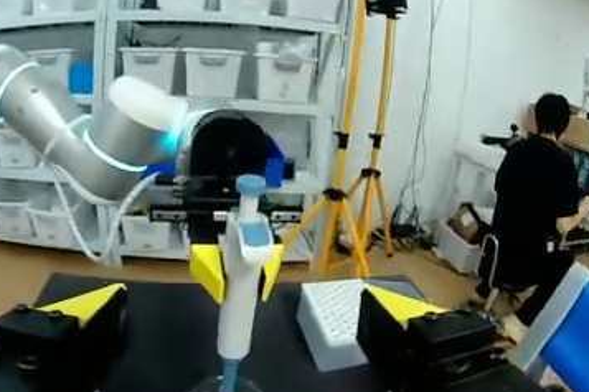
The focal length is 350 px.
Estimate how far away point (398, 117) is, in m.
2.28
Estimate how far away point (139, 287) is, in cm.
55.4
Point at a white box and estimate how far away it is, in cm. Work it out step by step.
Position in the image: (212, 66)
Edges: (187, 71), (238, 74)
Size in pixels = sqrt((238 - 187)**2 + (74 - 71)**2) = 51 px
Real size ~ 24.2 cm
Depth = focal length * real size / size in pixels = 350 * 24.2 / 51 = 166.1 cm
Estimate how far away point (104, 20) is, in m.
1.46
